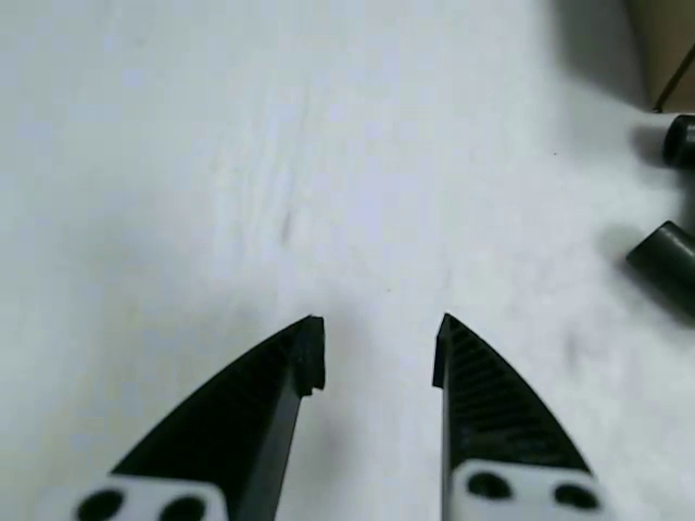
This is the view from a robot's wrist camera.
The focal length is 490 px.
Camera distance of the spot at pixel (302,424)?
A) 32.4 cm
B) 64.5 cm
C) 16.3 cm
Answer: C) 16.3 cm
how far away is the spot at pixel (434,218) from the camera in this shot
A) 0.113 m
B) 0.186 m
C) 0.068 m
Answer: B) 0.186 m
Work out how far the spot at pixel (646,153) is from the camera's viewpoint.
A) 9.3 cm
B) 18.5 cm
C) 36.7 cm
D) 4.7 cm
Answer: B) 18.5 cm
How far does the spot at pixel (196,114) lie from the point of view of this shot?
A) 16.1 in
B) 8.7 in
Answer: B) 8.7 in
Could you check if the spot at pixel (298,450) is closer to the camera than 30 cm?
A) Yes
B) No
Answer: A) Yes
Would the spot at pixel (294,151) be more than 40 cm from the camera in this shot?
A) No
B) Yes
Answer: A) No
